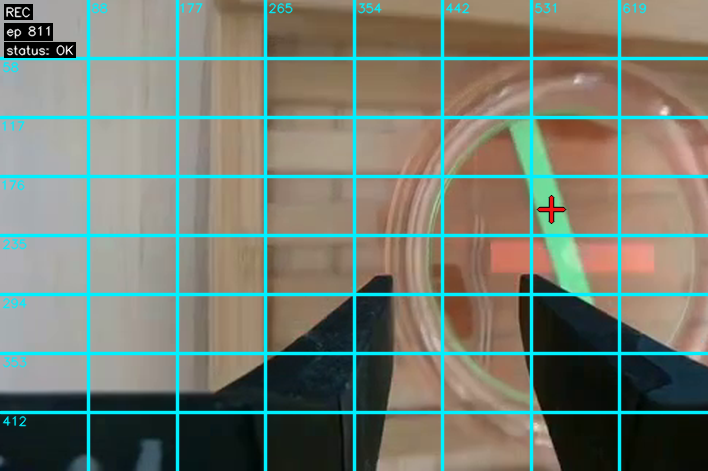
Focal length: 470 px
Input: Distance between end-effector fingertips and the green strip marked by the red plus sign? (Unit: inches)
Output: 3.8 in.
